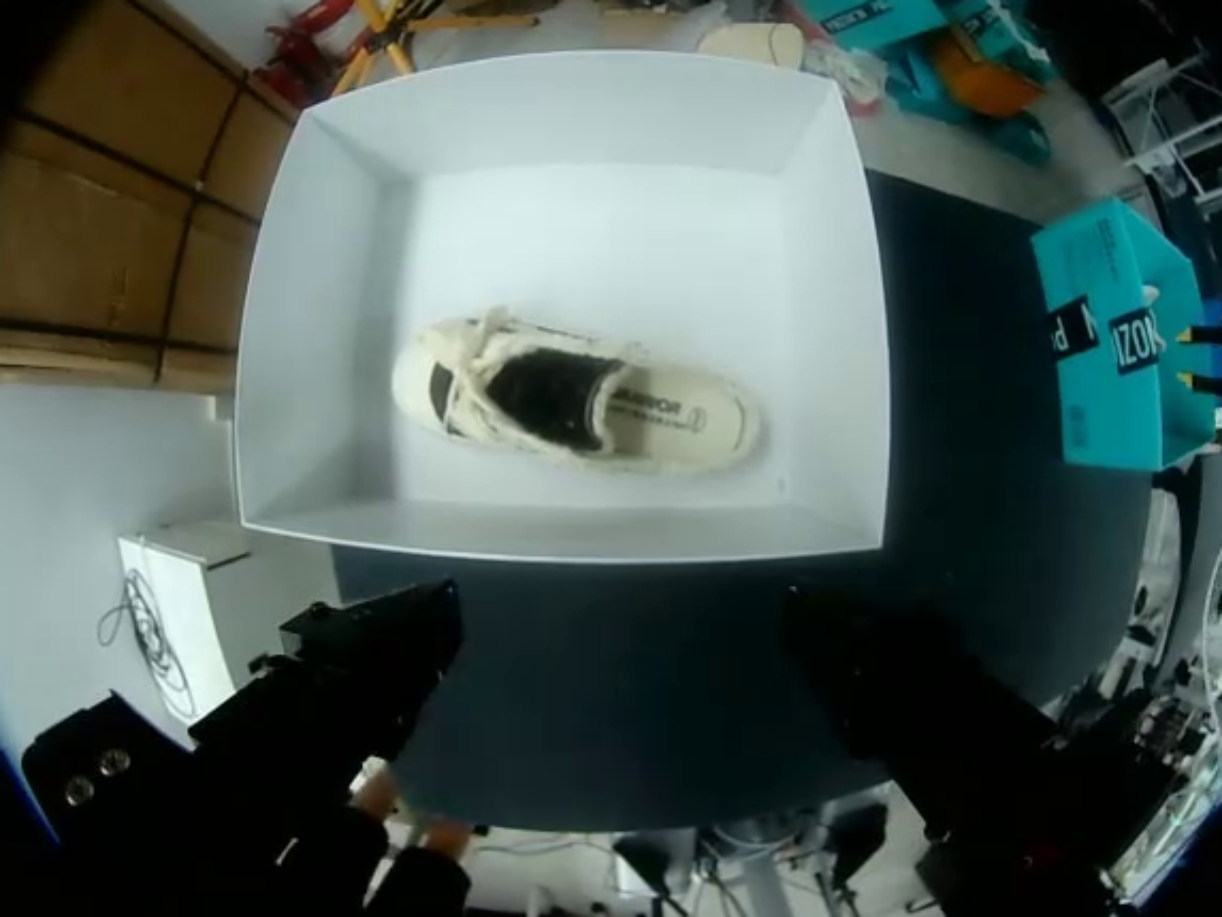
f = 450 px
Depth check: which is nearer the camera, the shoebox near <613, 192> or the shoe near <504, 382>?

Pretty sure it's the shoe.

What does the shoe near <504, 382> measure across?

Something like 0.074 metres.

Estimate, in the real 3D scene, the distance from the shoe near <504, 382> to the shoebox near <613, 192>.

It's about 0.194 metres.

